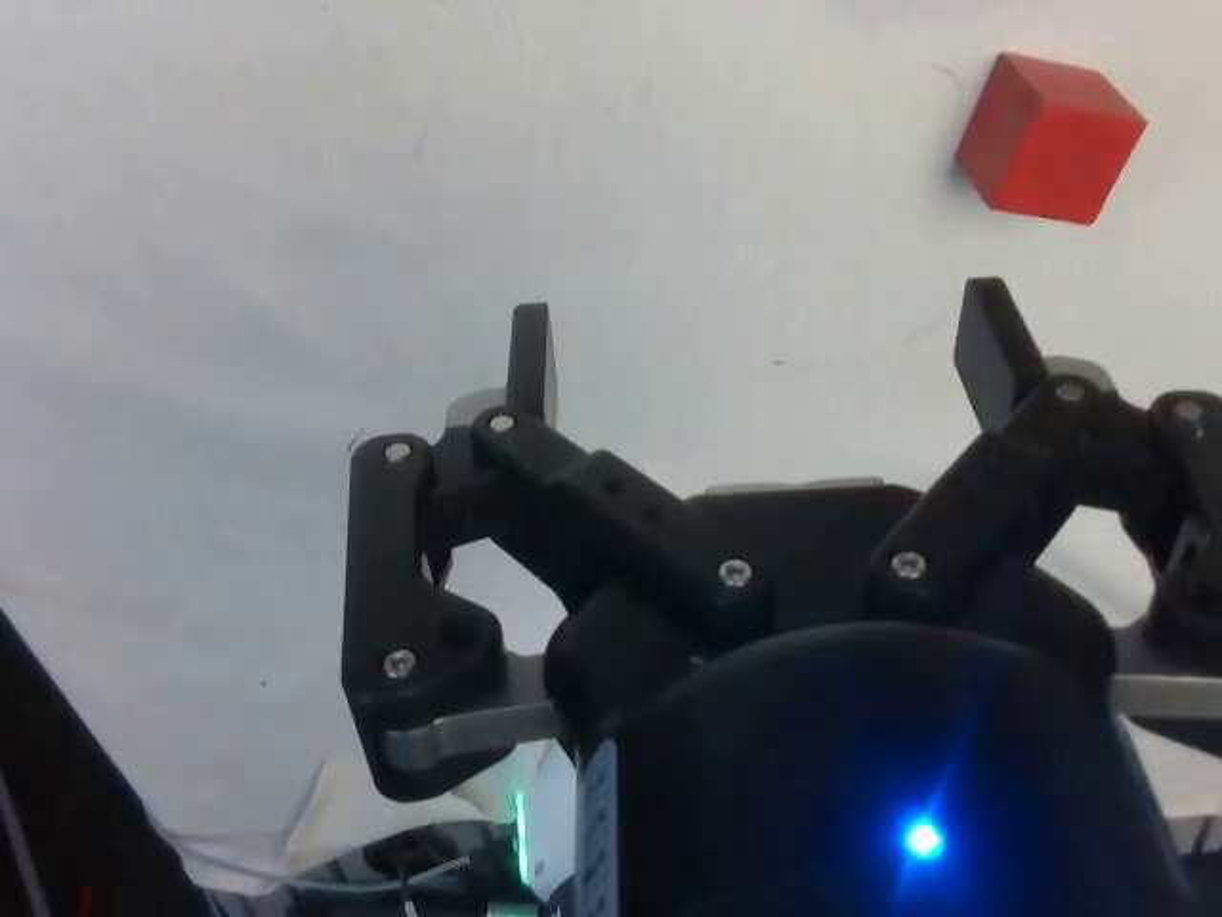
The cube at (x=1051, y=136) is roughly 67 mm across.
Relative to the camera, the cube at (x=1051, y=136) sits at a depth of 469 mm.
